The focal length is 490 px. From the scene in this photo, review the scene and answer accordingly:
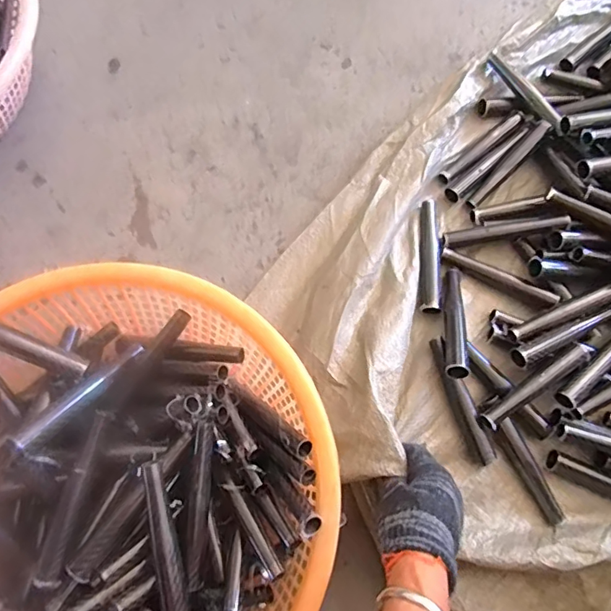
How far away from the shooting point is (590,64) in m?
0.689

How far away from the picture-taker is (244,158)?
64.0 centimetres

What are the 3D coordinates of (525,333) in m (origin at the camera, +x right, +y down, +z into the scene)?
(0.251, 0.031, 0.562)

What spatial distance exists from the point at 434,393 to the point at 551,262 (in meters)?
0.211

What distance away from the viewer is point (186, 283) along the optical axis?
1.524 ft

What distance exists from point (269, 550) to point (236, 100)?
55.4 centimetres

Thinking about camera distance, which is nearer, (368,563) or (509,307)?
(368,563)

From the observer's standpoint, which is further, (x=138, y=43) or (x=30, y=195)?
(x=138, y=43)

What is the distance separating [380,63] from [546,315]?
0.420m

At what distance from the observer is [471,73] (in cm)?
66.1

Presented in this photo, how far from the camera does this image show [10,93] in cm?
55.5

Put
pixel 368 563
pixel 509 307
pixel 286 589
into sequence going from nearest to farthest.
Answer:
1. pixel 286 589
2. pixel 368 563
3. pixel 509 307

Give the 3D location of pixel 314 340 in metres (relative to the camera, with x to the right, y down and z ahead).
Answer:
(0.009, 0.039, 0.546)

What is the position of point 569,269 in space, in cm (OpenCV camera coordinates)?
(31.5, -4.3, 58.7)

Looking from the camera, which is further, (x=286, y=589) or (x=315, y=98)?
(x=315, y=98)

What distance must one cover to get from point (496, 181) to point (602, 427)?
321 mm

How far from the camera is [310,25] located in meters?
0.705

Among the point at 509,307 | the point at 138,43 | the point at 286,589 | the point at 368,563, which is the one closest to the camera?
the point at 286,589

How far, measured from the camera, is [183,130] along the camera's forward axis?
64.5cm

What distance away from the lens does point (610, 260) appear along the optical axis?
0.586 metres

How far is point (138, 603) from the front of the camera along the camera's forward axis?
0.439 metres

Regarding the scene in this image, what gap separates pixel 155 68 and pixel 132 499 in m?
0.557

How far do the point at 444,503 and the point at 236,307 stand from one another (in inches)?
9.85
